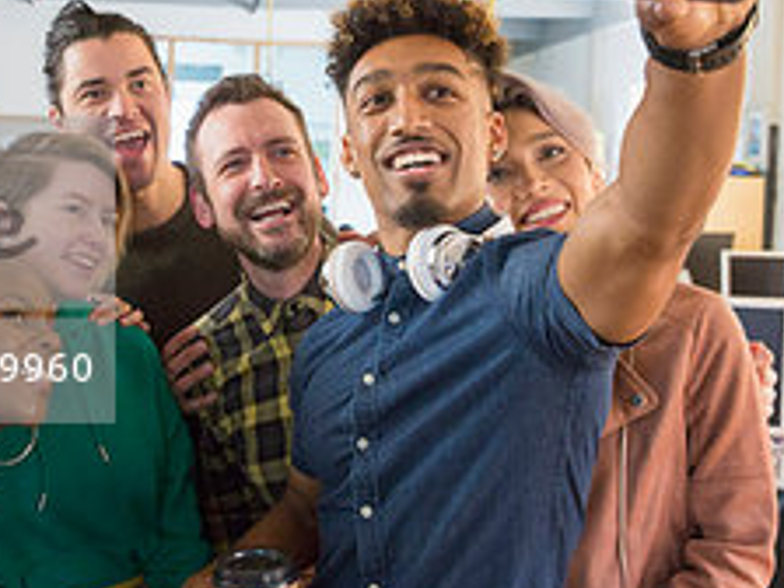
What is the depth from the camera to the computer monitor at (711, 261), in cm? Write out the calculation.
Edge pixels: (716, 232), (700, 286)
Real span across the view ≈ 28.0 cm
Span in pixels = sqrt((716 - 700)^2 + (286 - 232)^2) = 56 px
Focal length ≈ 1100 px
Depth = focal length * real span / span in pixels = 1100 * 28.0 / 56 = 550.0 cm
